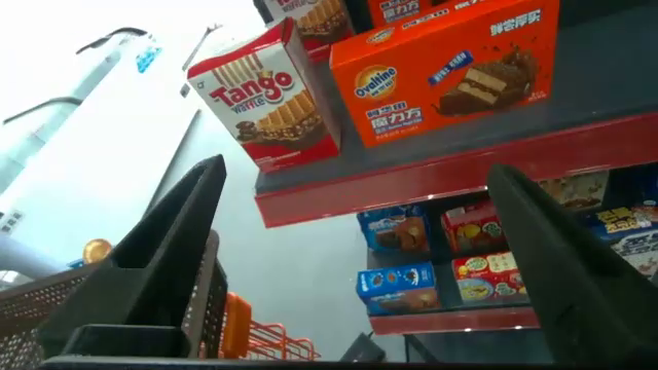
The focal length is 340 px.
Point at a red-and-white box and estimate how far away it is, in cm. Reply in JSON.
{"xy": [254, 81], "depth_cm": 30.0}
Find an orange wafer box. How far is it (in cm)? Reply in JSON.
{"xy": [439, 70], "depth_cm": 28.3}
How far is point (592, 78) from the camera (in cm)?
30.3
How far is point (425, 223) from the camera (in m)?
0.701
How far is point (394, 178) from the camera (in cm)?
33.1
